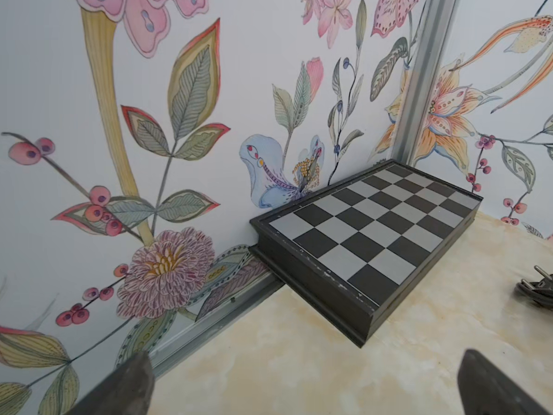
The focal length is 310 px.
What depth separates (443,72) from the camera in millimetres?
486

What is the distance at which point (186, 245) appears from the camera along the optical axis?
29.6 centimetres

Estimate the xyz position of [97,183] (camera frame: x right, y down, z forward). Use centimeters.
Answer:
(-11.8, -1.6, 22.2)

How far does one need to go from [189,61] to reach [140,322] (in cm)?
21.3

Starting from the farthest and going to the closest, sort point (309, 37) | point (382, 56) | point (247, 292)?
point (382, 56)
point (247, 292)
point (309, 37)

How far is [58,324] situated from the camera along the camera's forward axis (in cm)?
24.3

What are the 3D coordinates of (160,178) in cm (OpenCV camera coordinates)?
(-8.9, -2.1, 25.3)

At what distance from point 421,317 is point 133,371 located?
282 millimetres

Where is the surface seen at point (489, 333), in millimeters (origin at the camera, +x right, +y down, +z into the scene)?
(208, 114, 288)

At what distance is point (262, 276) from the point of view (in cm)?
40.0

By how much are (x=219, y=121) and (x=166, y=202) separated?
76 millimetres

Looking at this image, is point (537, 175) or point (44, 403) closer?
point (44, 403)

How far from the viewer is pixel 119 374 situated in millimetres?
88

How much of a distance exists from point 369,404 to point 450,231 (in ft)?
0.716

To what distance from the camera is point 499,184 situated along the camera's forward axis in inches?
18.72

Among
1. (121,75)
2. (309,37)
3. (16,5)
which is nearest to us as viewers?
(16,5)

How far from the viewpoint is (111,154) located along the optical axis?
22.0 centimetres

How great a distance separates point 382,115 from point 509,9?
22.1cm

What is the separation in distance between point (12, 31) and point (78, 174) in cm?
7.8

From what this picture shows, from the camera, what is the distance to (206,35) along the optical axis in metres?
0.231

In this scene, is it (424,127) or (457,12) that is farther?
(424,127)

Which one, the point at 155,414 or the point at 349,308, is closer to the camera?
the point at 155,414

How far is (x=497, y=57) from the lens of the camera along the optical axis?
427mm
